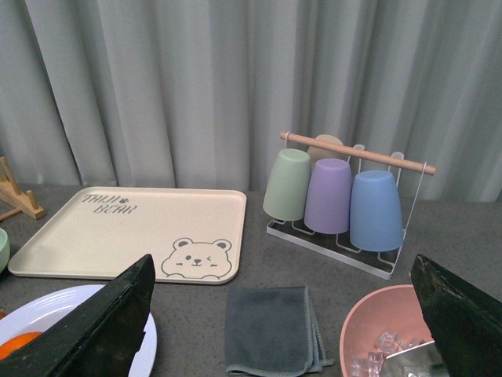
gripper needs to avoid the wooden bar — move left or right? left
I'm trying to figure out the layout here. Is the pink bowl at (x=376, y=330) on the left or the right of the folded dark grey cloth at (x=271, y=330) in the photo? right
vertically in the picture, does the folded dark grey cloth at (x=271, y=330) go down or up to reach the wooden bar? up
